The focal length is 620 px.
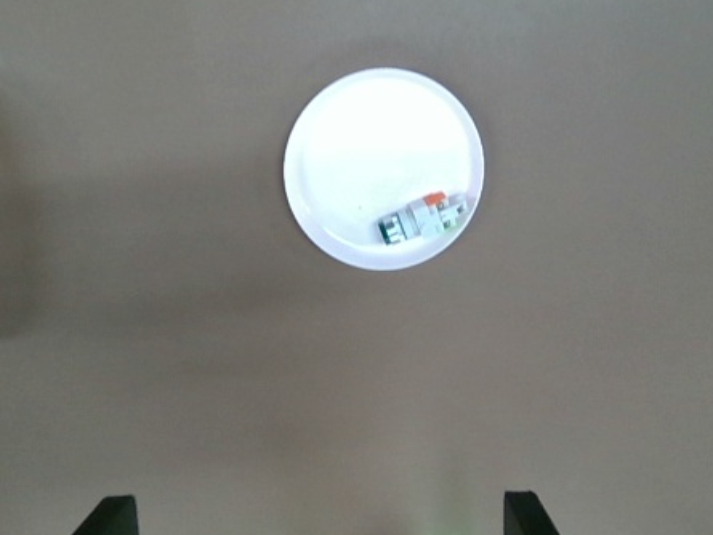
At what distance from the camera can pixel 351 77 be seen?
0.551m

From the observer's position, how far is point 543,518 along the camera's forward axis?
0.132m

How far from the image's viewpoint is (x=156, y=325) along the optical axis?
24.78 inches

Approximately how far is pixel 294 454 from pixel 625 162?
1.495 ft

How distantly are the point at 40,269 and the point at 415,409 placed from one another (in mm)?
407

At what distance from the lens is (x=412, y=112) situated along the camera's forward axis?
57.1 centimetres

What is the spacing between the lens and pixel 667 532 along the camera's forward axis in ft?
2.377

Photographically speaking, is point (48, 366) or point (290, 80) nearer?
point (290, 80)

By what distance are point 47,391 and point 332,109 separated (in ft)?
1.366

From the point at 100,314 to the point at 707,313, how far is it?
62.6cm

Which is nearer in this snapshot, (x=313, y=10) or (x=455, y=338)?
(x=313, y=10)

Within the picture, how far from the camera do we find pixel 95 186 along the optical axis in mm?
586

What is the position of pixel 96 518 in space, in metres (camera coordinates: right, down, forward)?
(-0.057, 0.055, 0.136)

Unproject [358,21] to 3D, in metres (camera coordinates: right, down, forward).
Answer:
(0.001, -0.217, 0.550)

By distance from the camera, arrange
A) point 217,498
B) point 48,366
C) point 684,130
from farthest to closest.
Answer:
point 217,498
point 48,366
point 684,130

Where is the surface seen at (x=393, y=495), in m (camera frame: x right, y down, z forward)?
(0.042, 0.260, 0.698)

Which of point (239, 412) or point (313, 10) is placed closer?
point (313, 10)

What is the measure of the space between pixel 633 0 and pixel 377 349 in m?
0.404

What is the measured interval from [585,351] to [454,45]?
0.339 metres

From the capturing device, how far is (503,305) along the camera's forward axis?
2.073ft

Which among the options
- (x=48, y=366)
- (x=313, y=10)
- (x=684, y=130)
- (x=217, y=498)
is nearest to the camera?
(x=313, y=10)

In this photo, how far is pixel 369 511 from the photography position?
70.4 cm

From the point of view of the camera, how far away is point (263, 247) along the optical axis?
0.608 meters
